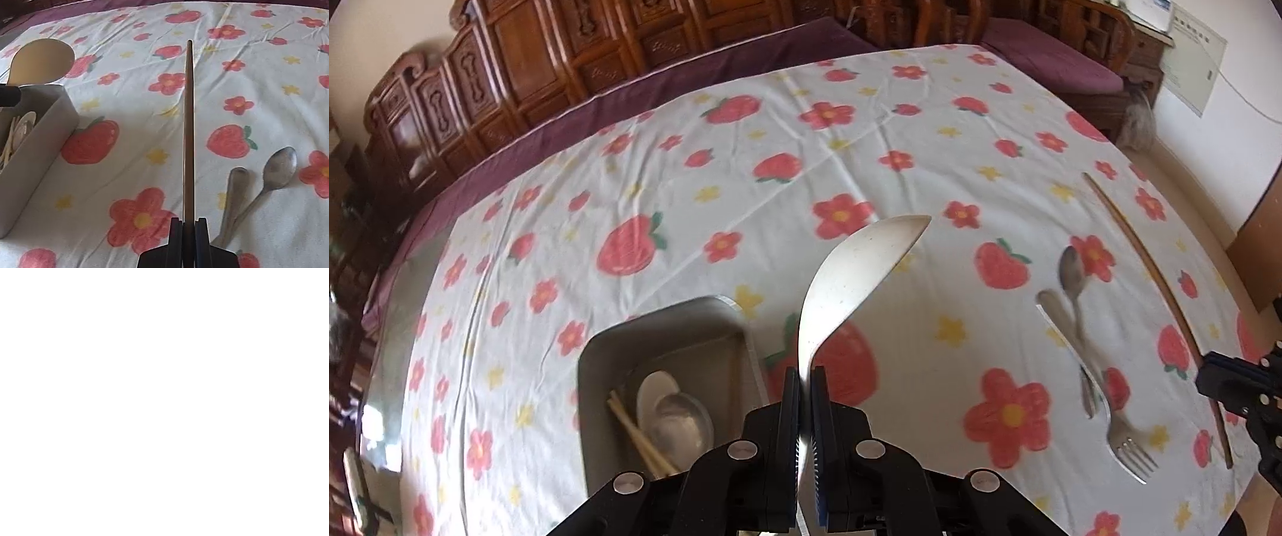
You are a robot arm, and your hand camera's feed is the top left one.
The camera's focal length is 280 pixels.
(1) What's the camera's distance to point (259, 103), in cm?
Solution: 32.8cm
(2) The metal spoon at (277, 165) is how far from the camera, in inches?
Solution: 9.7in
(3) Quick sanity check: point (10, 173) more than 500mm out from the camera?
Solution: no
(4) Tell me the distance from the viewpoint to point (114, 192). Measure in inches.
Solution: 10.9in
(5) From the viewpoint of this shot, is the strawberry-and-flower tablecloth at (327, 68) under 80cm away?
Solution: yes
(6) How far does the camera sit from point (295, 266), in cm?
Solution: 18.4cm
